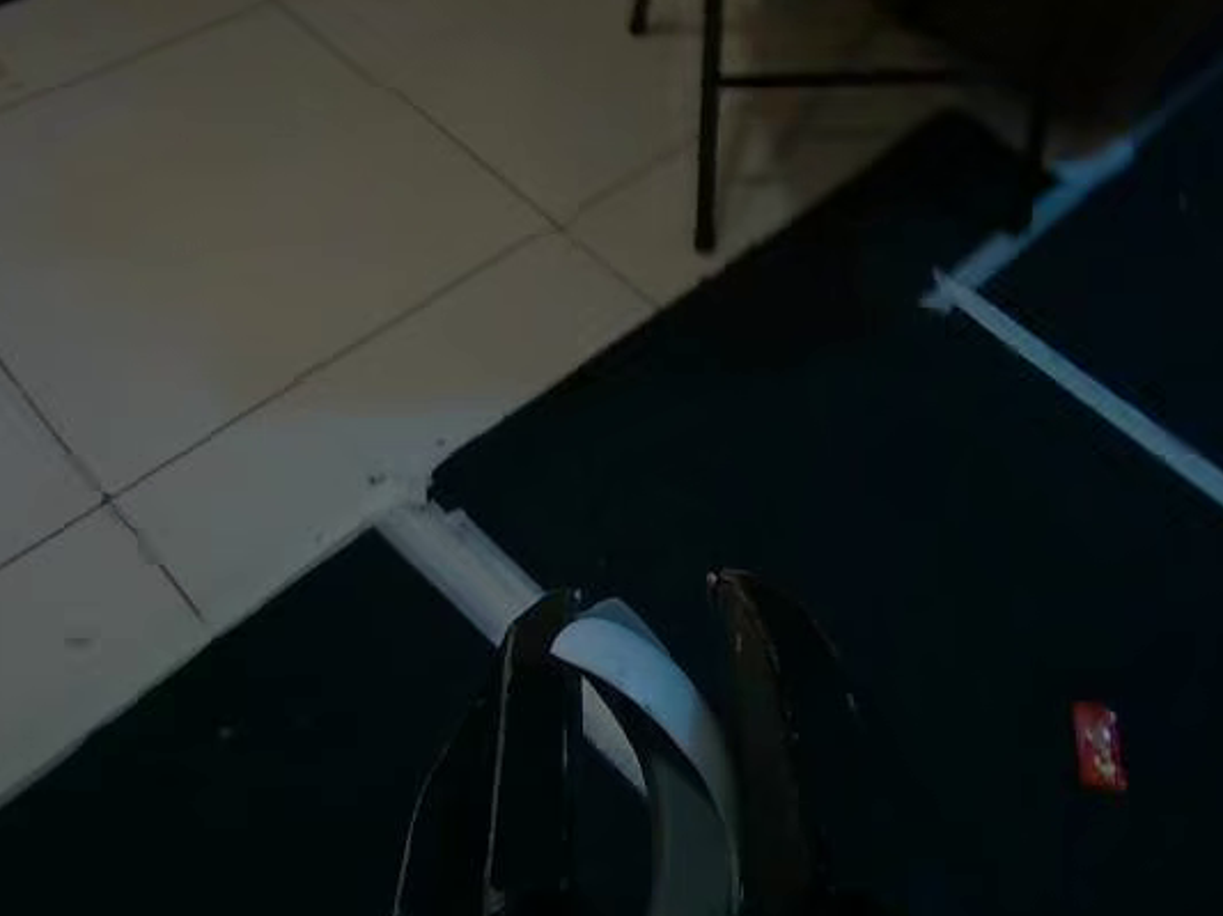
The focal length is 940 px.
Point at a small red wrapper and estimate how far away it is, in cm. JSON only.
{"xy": [1100, 744], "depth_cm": 74.8}
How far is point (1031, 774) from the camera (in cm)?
73.1
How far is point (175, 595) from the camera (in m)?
0.79
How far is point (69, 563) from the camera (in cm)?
79.8
